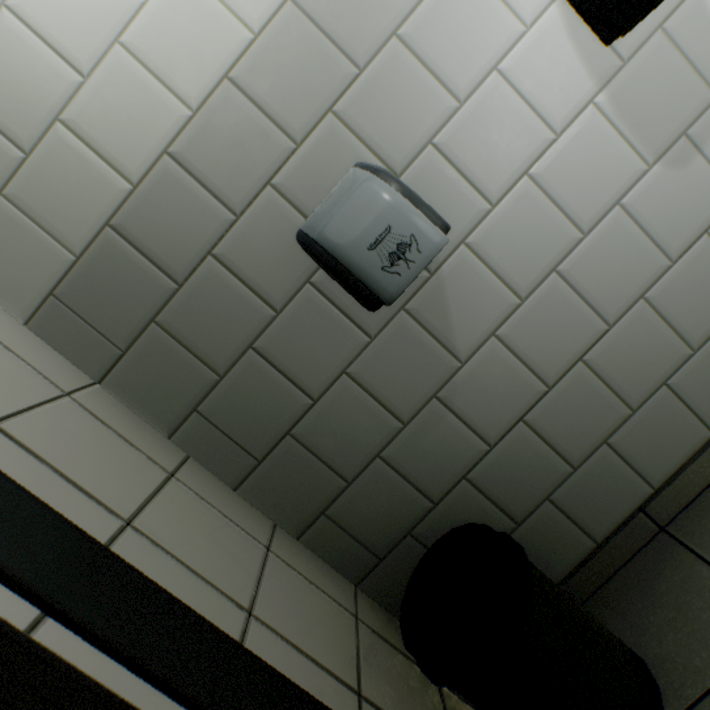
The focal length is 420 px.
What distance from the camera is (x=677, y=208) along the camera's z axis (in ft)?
3.91

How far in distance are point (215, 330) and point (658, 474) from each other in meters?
1.44

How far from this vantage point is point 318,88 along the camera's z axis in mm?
1115

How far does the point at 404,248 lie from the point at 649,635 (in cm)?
126

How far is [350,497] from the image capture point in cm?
129

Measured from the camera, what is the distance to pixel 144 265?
1168 millimetres

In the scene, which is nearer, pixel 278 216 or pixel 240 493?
pixel 278 216

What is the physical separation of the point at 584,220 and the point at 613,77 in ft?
1.22

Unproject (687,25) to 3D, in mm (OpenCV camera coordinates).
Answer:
(883, -875, 1121)

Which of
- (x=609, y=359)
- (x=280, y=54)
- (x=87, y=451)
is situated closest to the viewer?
(x=87, y=451)

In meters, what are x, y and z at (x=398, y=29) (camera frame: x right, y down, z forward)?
(0.11, -0.84, 1.10)

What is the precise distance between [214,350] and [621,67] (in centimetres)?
136

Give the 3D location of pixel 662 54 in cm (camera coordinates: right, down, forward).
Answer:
(82, -81, 113)

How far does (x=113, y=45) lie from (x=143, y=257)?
53cm

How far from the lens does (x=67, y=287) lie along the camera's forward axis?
1.17 meters

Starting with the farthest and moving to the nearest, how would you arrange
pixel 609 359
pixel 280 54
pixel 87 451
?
1. pixel 609 359
2. pixel 280 54
3. pixel 87 451

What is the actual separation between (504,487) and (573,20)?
1315mm

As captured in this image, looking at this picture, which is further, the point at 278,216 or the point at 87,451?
the point at 278,216

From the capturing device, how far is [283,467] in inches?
50.0

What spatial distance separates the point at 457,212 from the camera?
1174mm

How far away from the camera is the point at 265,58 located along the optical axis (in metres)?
1.10

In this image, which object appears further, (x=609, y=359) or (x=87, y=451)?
(x=609, y=359)

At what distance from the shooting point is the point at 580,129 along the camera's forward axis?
3.78 ft
